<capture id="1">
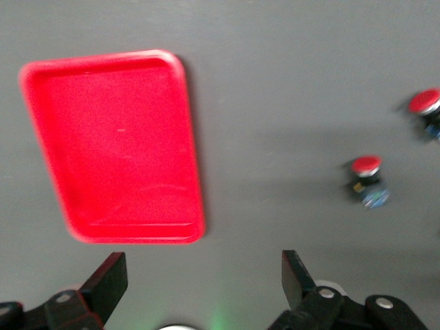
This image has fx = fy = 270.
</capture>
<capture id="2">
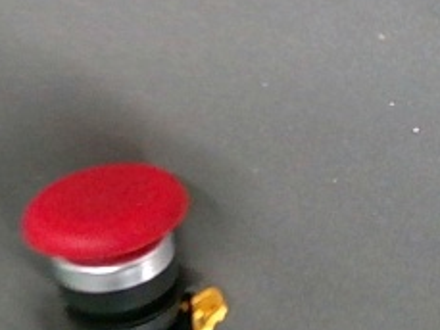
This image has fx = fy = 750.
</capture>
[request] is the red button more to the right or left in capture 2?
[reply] left
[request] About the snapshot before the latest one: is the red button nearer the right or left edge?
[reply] right
